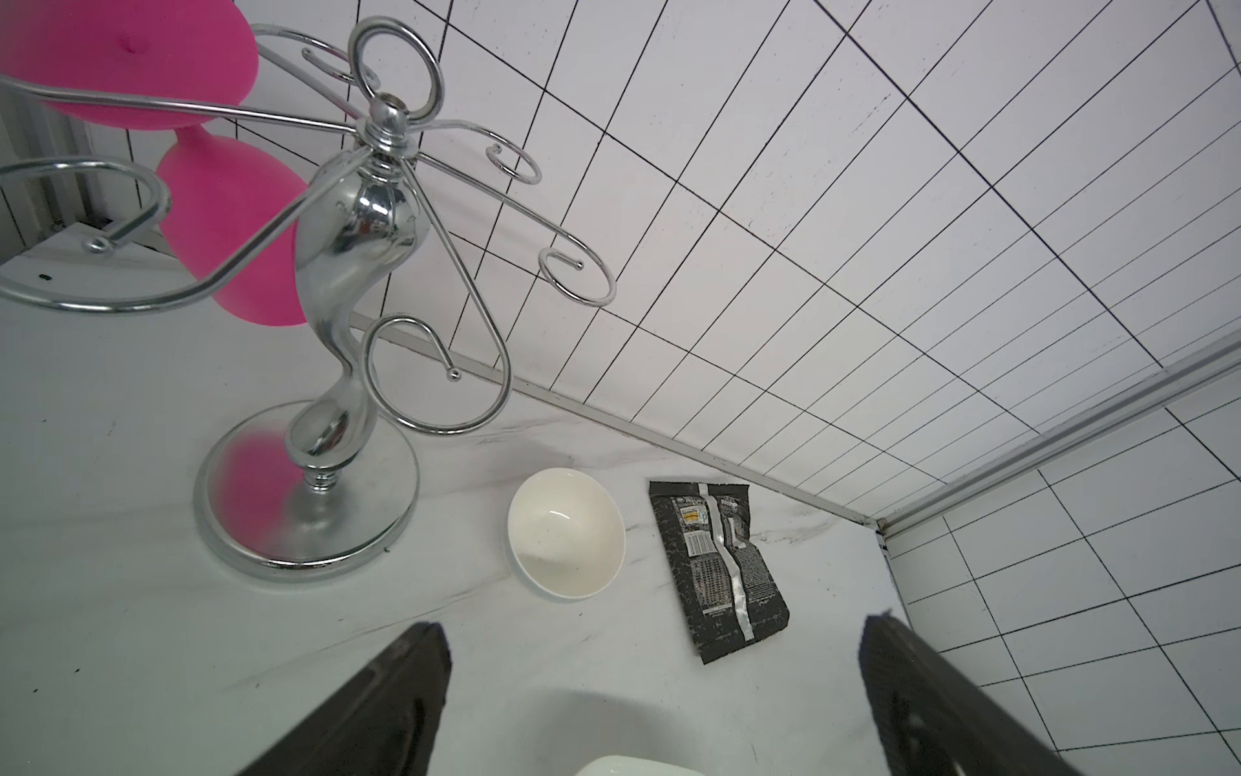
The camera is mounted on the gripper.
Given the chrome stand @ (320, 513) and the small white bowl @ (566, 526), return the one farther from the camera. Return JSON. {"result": "small white bowl"}
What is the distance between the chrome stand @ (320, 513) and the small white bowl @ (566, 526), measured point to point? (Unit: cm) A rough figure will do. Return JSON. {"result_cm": 22}
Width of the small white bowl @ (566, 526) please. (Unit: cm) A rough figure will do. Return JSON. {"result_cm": 11}
